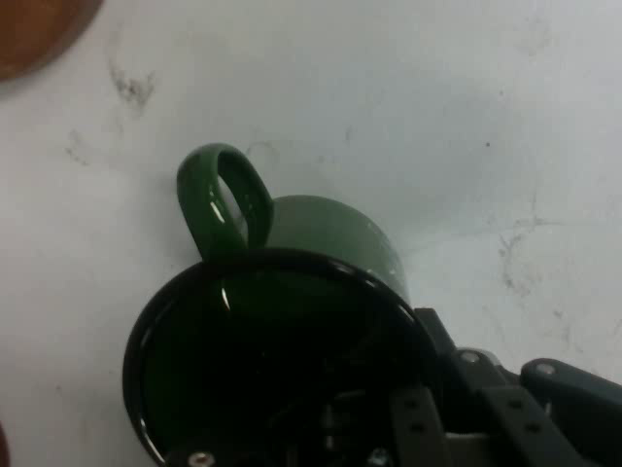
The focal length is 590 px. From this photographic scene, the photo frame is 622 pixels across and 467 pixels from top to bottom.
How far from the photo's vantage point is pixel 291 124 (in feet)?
0.840

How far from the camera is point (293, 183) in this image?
260mm

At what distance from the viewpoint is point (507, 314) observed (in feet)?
0.846

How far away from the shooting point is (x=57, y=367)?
0.288m

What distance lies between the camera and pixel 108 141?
0.267m

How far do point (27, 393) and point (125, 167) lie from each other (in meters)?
0.124

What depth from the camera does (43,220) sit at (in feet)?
0.909

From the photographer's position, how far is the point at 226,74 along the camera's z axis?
0.840 feet

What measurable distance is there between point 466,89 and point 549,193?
56mm

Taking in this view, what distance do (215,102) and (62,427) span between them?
0.176 m

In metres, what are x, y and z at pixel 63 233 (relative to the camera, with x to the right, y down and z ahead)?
(-0.116, 0.001, 0.277)

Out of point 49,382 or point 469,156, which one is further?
point 49,382

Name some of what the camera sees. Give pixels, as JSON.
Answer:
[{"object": "green mug", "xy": [330, 230]}]

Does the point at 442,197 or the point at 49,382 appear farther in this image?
the point at 49,382

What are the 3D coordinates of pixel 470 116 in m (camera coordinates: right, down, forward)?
(0.066, -0.049, 0.247)

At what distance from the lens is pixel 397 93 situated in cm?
24.9

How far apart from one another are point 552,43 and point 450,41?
0.040m
